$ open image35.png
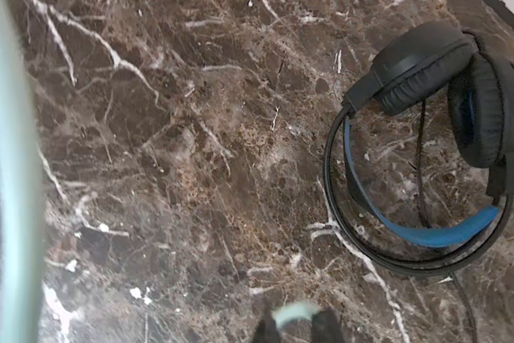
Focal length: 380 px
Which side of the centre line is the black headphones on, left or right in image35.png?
Right.
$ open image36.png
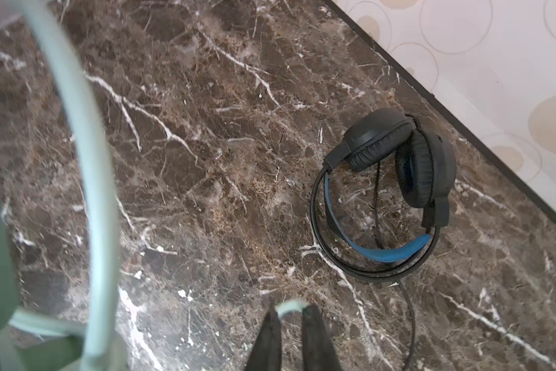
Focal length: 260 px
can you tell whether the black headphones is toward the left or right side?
Right.
